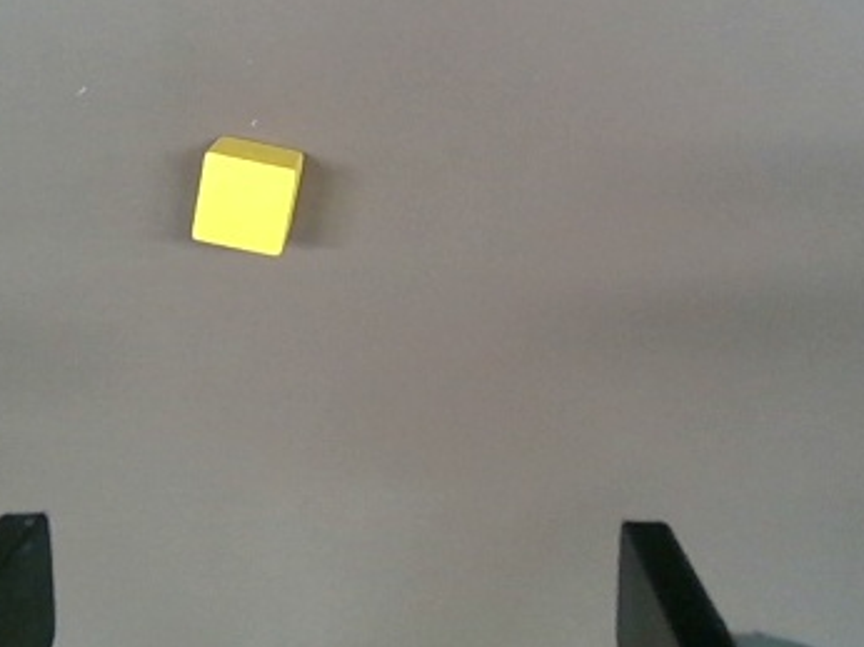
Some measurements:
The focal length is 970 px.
**Question:** The gripper should point straight at the yellow block. How far must it move in each in-plane direction (centimeters)?
**Answer:** Go 7.1 centimeters left and 2.7 centimeters up.

**Question:** Estimate the camera's range to the yellow block. In centimeters, please.
**Answer:** Its depth is about 51.4 centimeters.

